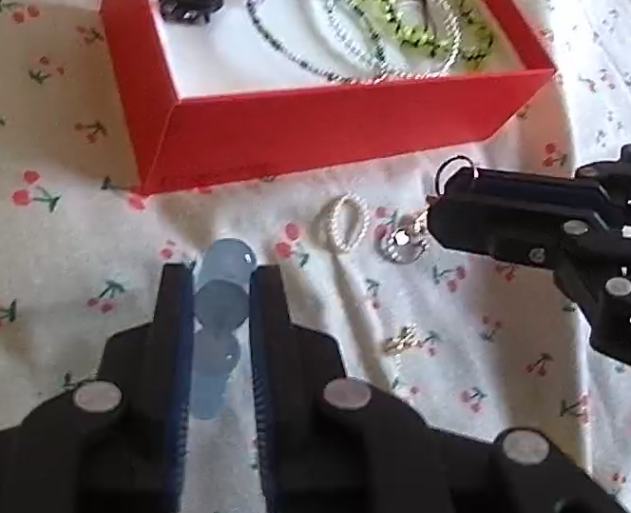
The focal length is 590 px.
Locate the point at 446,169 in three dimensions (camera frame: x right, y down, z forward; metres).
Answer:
(0.061, -0.038, 0.264)

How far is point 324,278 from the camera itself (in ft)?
0.73

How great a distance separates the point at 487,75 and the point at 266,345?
0.17 meters

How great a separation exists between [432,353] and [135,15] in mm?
170

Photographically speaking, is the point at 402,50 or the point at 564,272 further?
the point at 402,50

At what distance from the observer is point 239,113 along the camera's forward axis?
17.2 cm

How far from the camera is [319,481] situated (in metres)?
0.07

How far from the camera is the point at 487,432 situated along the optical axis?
224mm

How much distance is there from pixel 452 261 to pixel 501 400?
0.07 metres

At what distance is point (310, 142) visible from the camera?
209mm

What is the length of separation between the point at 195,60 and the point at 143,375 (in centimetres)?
13.4

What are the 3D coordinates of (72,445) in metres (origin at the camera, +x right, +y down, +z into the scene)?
(-0.031, 0.026, 0.071)

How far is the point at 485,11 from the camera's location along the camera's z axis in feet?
0.85

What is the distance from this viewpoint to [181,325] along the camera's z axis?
10.0 cm

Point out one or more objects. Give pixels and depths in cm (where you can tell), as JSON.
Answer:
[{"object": "small pearl ring", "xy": [343, 224]}, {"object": "pale blue bead bracelet", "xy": [224, 290]}, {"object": "gold ring", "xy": [457, 171]}, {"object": "red box", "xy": [338, 138], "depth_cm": 21.6}]

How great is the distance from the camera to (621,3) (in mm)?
417

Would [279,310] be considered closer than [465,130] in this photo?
Yes

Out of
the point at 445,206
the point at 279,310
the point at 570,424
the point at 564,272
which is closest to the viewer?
the point at 279,310
